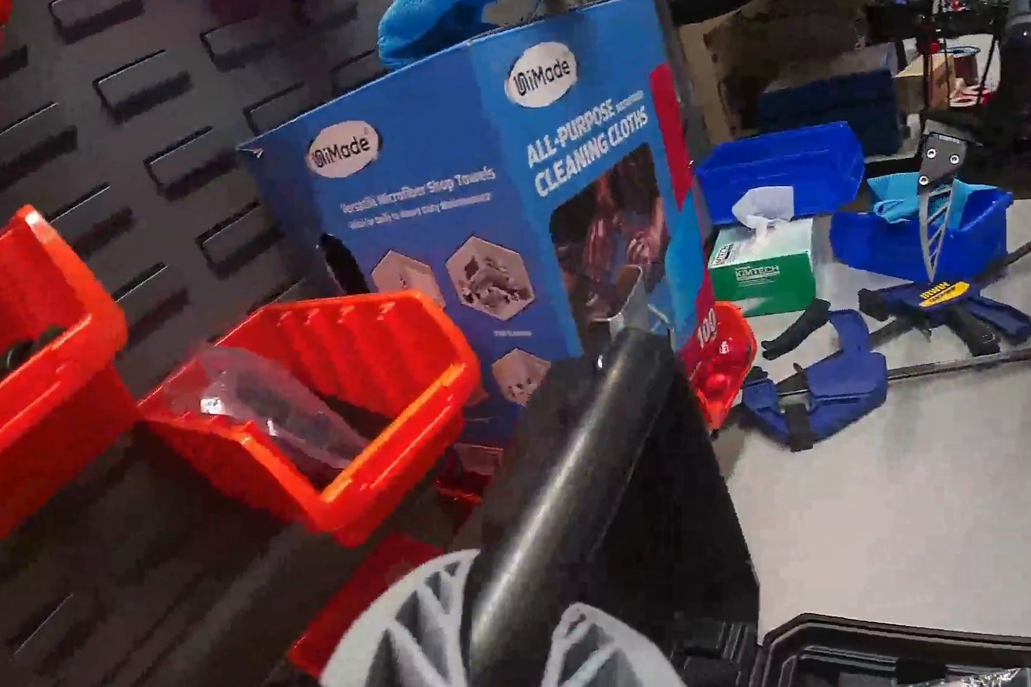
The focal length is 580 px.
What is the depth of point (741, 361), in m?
0.430
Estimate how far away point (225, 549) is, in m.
0.339
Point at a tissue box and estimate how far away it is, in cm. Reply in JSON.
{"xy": [764, 276], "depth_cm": 66.3}
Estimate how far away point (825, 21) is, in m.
0.979
